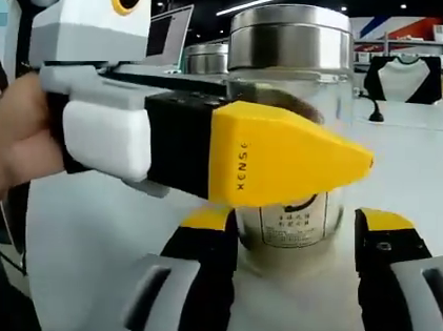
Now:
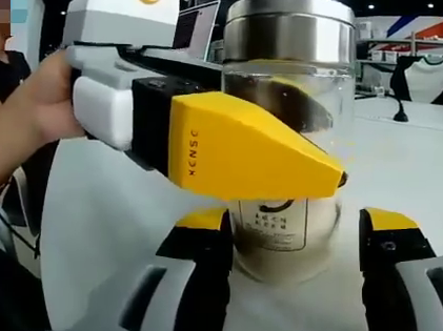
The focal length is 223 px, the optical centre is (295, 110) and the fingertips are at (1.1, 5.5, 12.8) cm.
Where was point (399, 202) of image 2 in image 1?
[388, 201]
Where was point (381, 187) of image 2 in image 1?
[367, 188]
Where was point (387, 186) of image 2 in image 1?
[372, 187]
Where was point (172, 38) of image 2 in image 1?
[145, 48]
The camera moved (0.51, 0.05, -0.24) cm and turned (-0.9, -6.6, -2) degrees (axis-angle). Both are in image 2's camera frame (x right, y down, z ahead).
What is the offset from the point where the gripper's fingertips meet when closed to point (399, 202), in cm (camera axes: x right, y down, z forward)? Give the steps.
Same point in image 1: (388, 201)
Lens distortion: too large to triangulate
Depth ≈ 15.7 cm
Right of the camera ≈ 8.5 cm
Down from the camera ≈ 7.5 cm
Offset = (right, down, depth) - fingertips = (8.5, 7.5, 15.7) - (1.1, 5.5, 12.8) = (7.4, 2.0, 2.9) cm
Between the fingers? no
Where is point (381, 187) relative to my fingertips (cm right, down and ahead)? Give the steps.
Same point in image 1: (367, 188)
Lens distortion: too large to triangulate
Depth ≈ 18.4 cm
Right of the camera ≈ 7.8 cm
Down from the camera ≈ 7.0 cm
Offset = (right, down, depth) - fingertips = (7.8, 7.0, 18.4) - (1.1, 5.5, 12.8) = (6.7, 1.5, 5.6) cm
Between the fingers? no
